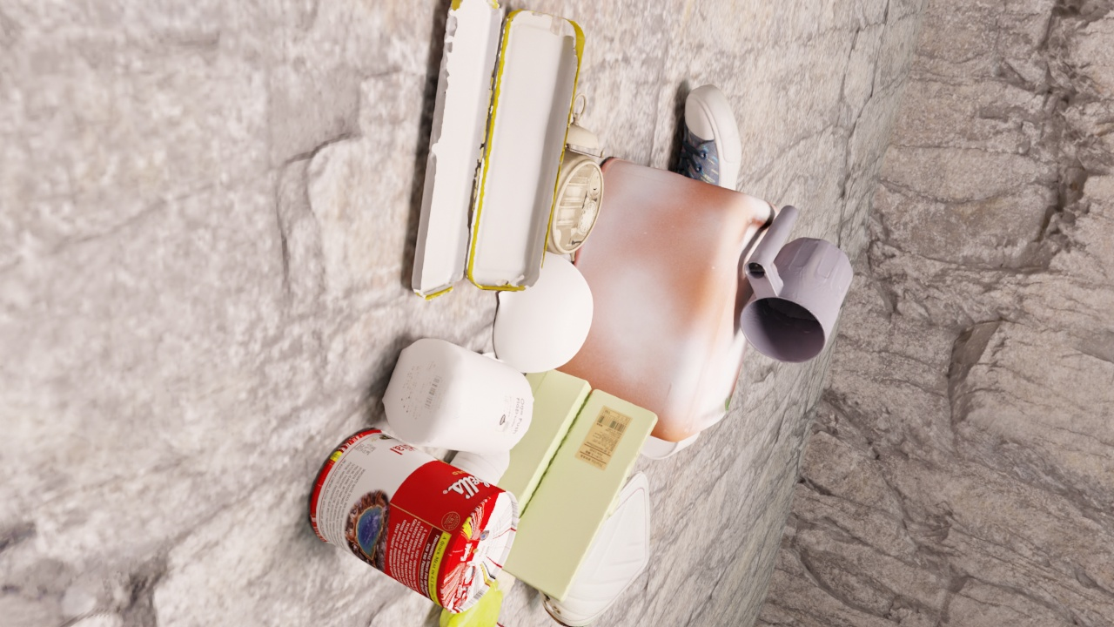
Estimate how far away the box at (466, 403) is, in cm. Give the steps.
Endpoints: (381, 400), (533, 399)
Physical span ≈ 11.8 cm
Apparent span = √((533 - 381)² + (400 - 399)²) = 152 px
Focal length ≈ 800 px
Distance from the camera = focal length × physical span / apparent span = 800 × 11.8 / 152 = 62.1 cm
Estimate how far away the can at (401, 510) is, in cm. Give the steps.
Endpoints: (322, 465), (503, 566)
Physical span ≈ 14.4 cm
Apparent span = √((503 - 322)² + (566 - 465)²) = 207 px
Distance from the camera = focal length × physical span / apparent span = 800 × 14.4 / 207 = 55.7 cm
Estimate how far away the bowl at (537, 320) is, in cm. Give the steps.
Endpoints: (546, 254), (546, 371)
Physical span ≈ 10.6 cm
Apparent span = 371 - 254 = 117 px
Distance from the camera = focal length × physical span / apparent span = 800 × 10.6 / 117 = 72.5 cm
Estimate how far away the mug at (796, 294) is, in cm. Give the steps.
Endpoints: (821, 239), (763, 354)
Physical span ≈ 12.7 cm
Apparent span = √((821 - 763)² + (354 - 239)²) = 129 px
Distance from the camera = focal length × physical span / apparent span = 800 × 12.7 / 129 = 78.8 cm
